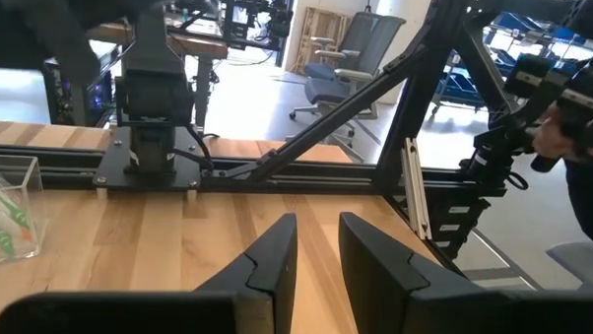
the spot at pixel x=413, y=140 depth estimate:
49.8cm
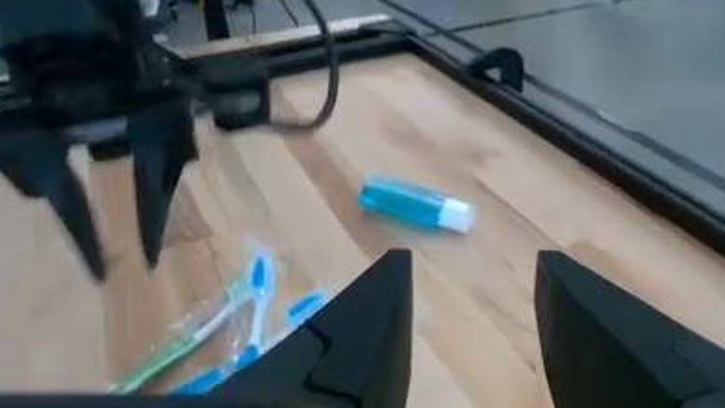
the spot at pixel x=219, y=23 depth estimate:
156.0cm
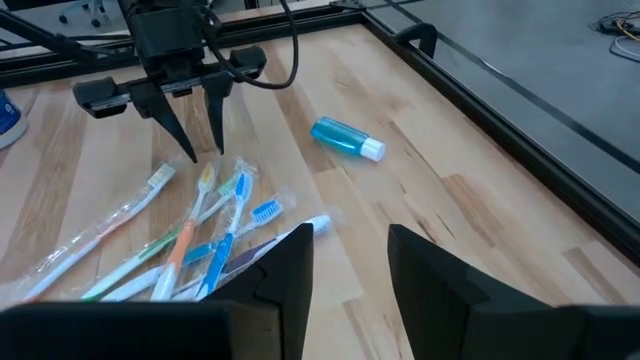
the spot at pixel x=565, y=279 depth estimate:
27.0cm
